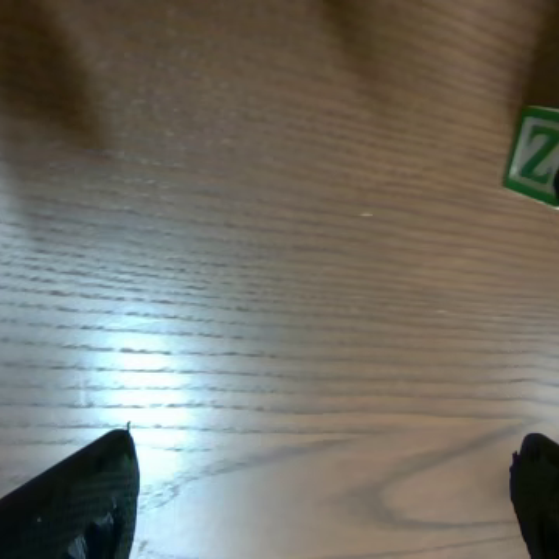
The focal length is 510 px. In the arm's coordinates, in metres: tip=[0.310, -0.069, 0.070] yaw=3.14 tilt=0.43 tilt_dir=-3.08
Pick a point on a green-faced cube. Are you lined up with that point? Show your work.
Green-faced cube: pixel (552, 129)
Where the gripper would land: (219, 288)
Gap right in the image ≈ 0.111 m
Gap up in the image ≈ 0.046 m
Image right, in the arm's axes = (cos(yaw), sin(yaw)) = (cos(3.14), sin(3.14)) = (-1.000, 0.002)
Image up, in the arm's axes = (-sin(yaw), cos(yaw)) = (-0.002, -1.000)
Move = gap right · image right + gap up · image up = 0.111 · (-1.000, 0.002) + 0.046 · (-0.002, -1.000) = (-0.111, -0.046) m
Target = tip + move = (0.310, -0.069) + (-0.111, -0.046) = (0.199, -0.115) m
Distance to move = √((-0.111)² + (-0.046)²) = 0.120 m
Lined up (within 0.02 m)? 0.120 ≥ 0.02, so no
